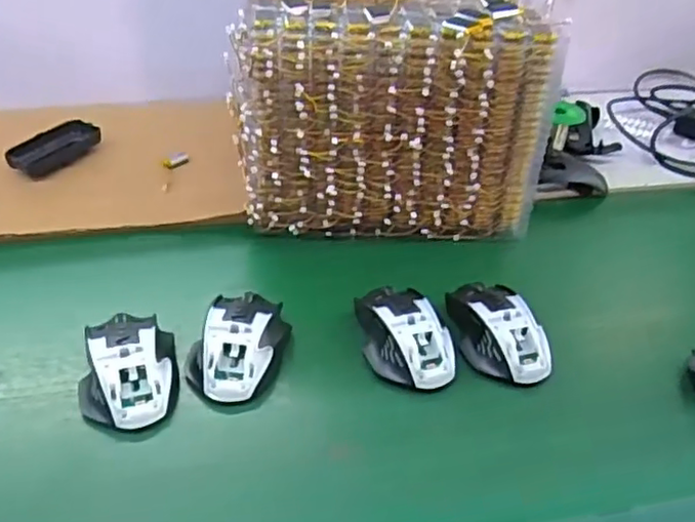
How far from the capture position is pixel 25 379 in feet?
1.745

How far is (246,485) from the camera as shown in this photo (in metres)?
0.485

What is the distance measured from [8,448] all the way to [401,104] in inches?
17.77

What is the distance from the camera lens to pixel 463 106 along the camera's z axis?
647mm

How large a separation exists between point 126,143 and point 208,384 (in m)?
0.417

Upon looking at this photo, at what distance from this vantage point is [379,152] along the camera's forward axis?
667mm

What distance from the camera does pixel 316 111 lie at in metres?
0.642

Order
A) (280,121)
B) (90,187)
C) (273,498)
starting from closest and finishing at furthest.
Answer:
(273,498) < (280,121) < (90,187)

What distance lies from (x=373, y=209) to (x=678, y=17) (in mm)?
701

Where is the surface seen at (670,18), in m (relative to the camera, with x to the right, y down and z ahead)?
(0.516, -0.386, 1.062)

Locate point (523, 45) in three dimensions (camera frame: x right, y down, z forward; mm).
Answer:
(165, -202, 620)

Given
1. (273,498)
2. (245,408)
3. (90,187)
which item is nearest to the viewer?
(273,498)

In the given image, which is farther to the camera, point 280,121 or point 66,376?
point 280,121

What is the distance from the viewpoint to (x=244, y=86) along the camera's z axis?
0.627 m

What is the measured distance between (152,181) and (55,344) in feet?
0.912

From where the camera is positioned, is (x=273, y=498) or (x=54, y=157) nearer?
(x=273, y=498)

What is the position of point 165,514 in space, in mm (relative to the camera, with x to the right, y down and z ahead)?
(-128, 178, 461)

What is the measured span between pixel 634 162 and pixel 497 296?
0.428 meters

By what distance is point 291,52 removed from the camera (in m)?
0.611

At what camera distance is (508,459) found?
1.663 feet

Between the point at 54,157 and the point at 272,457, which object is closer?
the point at 272,457

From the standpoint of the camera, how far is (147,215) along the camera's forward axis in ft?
2.441

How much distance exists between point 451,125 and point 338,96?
115 mm
